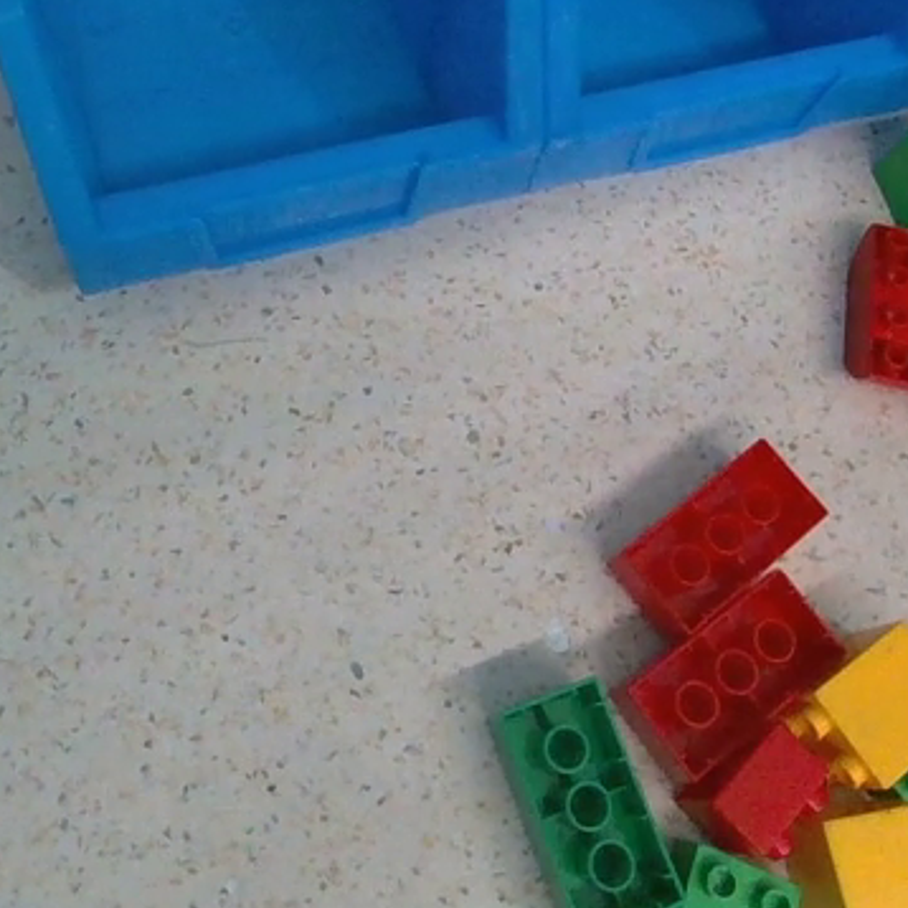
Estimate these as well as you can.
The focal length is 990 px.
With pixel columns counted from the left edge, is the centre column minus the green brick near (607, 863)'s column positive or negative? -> negative
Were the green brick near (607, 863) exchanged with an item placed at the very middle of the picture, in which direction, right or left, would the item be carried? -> right
